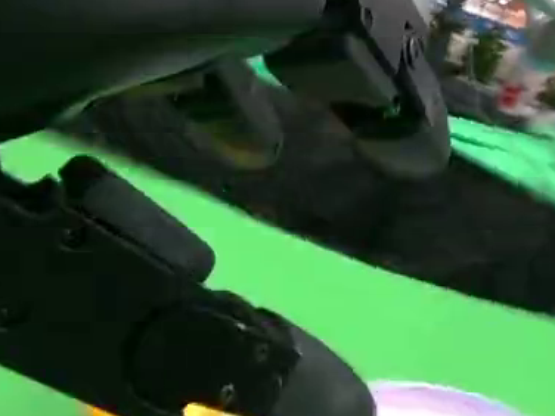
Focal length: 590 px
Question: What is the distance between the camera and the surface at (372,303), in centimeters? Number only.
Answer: 48.2

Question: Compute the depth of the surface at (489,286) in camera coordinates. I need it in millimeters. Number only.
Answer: 876

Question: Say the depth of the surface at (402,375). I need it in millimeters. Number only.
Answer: 394

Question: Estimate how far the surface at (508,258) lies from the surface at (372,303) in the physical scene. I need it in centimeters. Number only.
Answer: 46.7

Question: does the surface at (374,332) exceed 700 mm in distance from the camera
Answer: no

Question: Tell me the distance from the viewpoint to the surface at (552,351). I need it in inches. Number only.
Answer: 19.0

